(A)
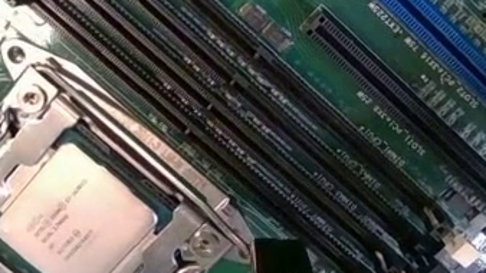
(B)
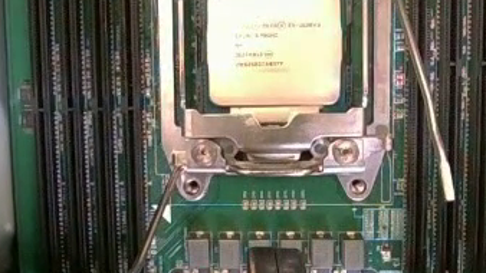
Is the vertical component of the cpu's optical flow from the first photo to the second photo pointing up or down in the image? Up
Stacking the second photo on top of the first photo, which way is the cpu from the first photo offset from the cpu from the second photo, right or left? Left
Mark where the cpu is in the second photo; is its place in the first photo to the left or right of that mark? Left
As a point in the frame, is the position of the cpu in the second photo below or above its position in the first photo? Above
